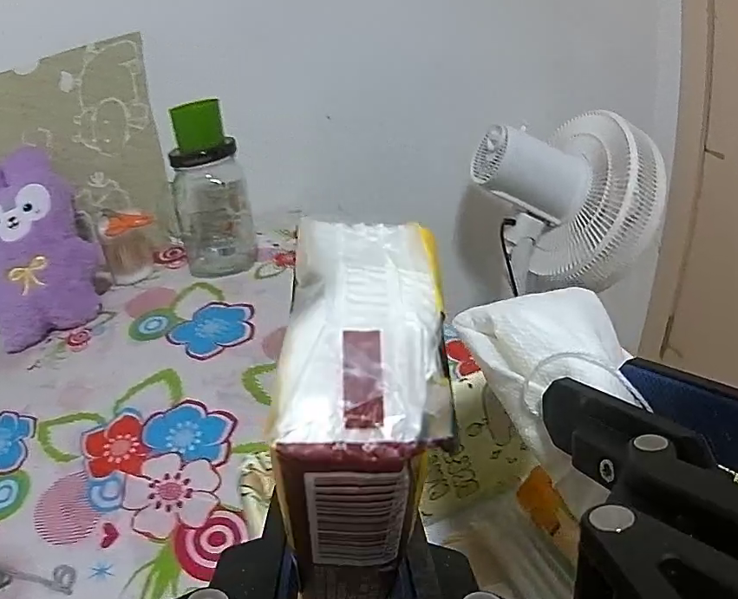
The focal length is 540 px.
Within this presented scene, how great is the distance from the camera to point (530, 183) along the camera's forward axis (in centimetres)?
69.9

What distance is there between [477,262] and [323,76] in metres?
0.441

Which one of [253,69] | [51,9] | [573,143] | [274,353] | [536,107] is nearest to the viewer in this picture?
[274,353]

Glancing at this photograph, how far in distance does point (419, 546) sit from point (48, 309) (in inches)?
20.34

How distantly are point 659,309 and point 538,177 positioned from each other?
29.74 inches

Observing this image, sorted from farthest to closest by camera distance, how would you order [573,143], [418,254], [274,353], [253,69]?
[573,143] → [253,69] → [274,353] → [418,254]

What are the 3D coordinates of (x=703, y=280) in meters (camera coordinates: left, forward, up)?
(-0.782, 1.075, 0.067)

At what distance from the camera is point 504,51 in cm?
79.2

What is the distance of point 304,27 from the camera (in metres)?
0.637

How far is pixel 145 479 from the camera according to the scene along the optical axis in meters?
0.321

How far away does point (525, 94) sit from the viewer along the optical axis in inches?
33.38

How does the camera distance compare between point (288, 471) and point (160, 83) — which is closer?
point (288, 471)

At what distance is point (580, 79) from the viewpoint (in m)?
0.889

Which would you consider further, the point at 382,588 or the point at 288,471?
the point at 382,588

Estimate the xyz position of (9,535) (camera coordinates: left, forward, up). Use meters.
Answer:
(0.244, 0.276, -0.154)

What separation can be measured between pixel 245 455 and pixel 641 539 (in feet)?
1.008

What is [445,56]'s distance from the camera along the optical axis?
0.750 metres

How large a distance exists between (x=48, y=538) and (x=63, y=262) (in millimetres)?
310

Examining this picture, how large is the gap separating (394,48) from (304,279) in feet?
2.373

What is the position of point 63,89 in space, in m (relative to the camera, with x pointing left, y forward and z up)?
(0.352, 0.523, 0.260)

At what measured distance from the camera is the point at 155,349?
1.500 feet

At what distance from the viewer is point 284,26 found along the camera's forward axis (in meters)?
0.624

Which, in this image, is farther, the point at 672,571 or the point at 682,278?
the point at 682,278
